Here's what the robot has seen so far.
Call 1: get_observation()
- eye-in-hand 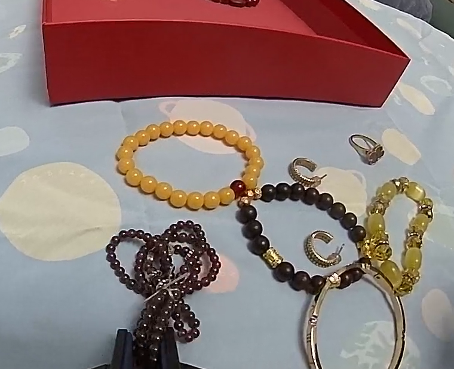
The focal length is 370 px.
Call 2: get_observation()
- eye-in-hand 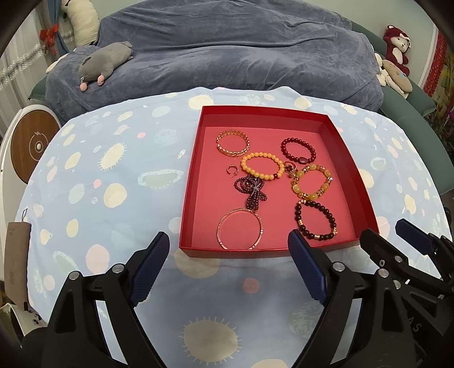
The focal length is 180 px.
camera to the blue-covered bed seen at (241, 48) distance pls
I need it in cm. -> around 81.2 cm
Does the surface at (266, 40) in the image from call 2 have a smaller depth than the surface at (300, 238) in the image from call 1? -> no
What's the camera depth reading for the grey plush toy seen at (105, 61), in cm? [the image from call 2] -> around 61.4 cm
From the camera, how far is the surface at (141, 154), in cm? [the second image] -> around 28.5 cm
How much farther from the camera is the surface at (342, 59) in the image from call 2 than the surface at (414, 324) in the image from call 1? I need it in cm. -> 60.0 cm
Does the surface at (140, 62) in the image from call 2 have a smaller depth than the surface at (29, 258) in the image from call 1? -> no
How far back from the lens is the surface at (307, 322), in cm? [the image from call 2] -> around 14.4 cm
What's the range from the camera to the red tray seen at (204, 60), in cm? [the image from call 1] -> around 19.3 cm
